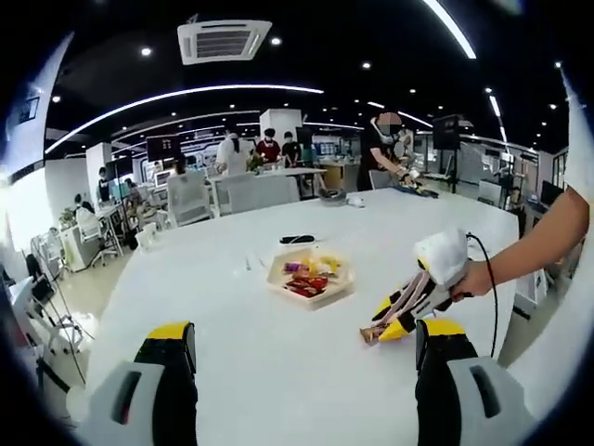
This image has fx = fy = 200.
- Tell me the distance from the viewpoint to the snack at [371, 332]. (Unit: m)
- 0.29 meters
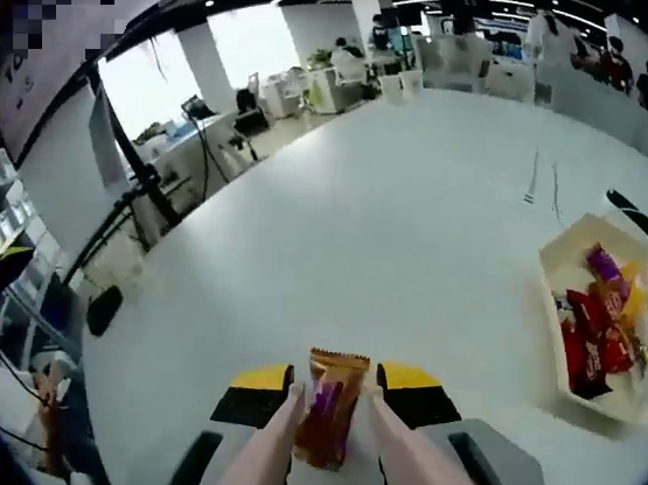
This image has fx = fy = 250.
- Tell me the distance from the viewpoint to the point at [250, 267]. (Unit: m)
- 0.27 meters
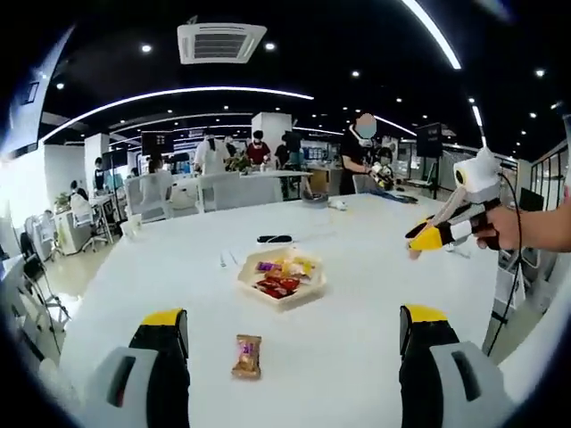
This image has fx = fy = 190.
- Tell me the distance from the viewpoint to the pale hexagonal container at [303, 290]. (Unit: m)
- 0.40 meters
